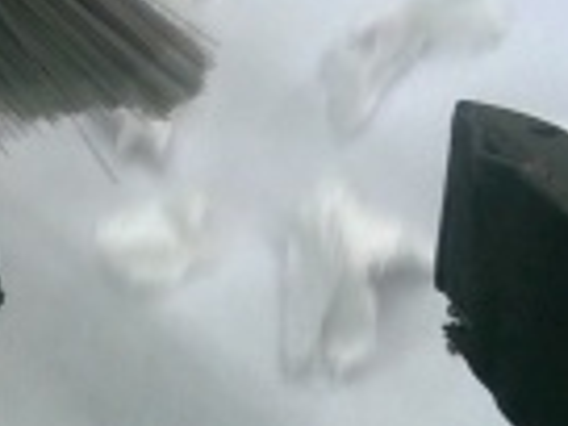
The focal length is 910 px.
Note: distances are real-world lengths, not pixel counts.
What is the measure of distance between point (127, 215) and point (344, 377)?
0.271 ft

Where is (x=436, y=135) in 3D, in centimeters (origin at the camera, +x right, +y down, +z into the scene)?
(4.3, -2.3, 27.3)

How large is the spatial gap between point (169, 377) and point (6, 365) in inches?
1.86

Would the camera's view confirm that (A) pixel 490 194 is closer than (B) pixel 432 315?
Yes

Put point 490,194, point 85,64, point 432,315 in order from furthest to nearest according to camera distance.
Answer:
point 432,315 > point 85,64 > point 490,194

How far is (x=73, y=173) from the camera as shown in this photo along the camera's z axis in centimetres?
28.5

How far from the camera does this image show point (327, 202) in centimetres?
26.3

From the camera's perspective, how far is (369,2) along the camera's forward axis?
1.022ft

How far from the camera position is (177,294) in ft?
0.828

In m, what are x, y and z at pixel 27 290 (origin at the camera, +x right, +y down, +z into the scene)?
(-0.075, 0.023, 0.260)

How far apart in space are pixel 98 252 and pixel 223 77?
0.247ft

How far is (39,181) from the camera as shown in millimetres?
285

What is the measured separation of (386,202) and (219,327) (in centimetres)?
5.9

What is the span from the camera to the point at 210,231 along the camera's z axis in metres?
0.263

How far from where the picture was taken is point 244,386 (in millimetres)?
234

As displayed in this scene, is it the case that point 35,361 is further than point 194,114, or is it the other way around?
point 194,114

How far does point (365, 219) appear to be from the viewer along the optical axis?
0.842 ft

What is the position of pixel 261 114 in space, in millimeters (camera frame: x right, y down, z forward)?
(-8, -31, 287)

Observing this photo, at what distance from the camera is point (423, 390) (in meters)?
0.228

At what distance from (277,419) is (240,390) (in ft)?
0.041

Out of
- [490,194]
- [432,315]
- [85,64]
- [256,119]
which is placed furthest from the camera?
[256,119]

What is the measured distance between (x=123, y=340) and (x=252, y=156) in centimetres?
6.9

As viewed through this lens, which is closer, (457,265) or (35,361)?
(457,265)
